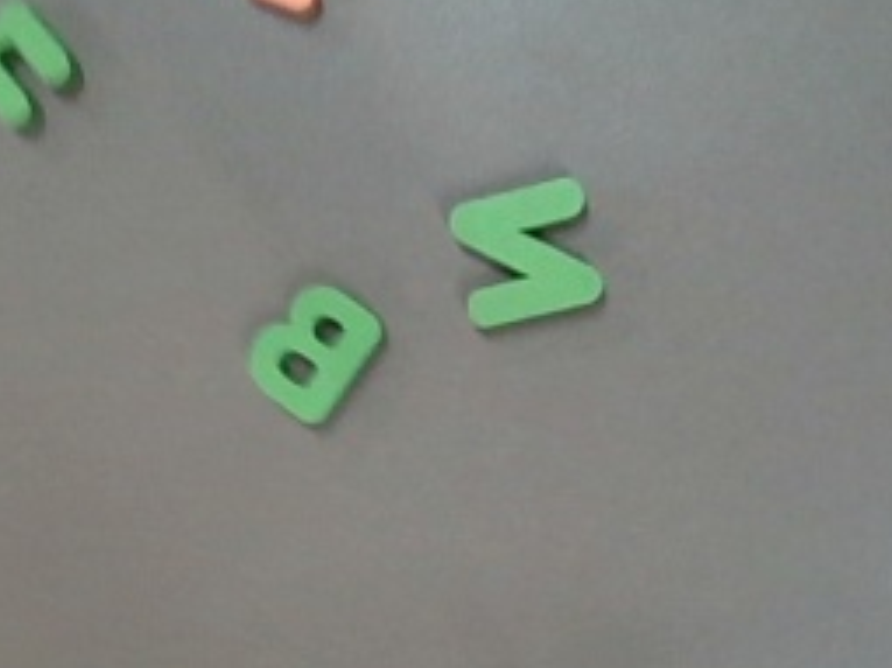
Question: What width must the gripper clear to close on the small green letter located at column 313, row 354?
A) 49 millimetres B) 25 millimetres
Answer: B)

